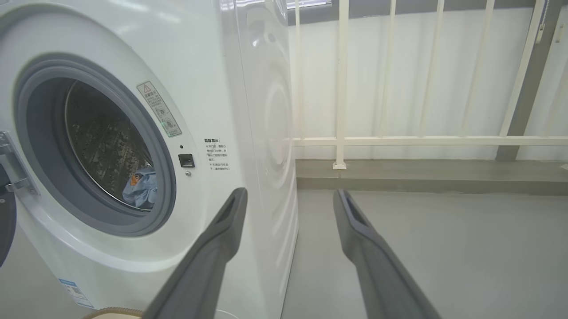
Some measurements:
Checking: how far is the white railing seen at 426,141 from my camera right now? I'd say 1131 mm.
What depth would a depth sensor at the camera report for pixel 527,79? Maybe 972 mm.
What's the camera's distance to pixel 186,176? 353 mm or so.
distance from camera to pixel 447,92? 1067 mm or so.
